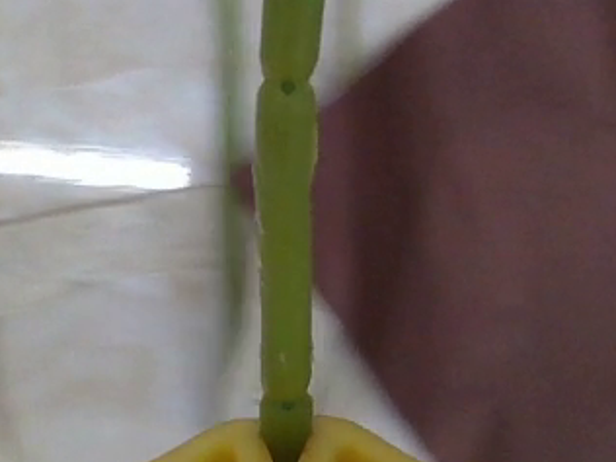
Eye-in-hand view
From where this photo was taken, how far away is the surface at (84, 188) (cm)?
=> The surface at (84, 188) sits about 22.6 centimeters away.
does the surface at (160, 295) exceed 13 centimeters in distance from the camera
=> Yes
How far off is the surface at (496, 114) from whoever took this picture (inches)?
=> Approximately 9.3 inches.
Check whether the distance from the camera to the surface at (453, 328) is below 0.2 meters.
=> No
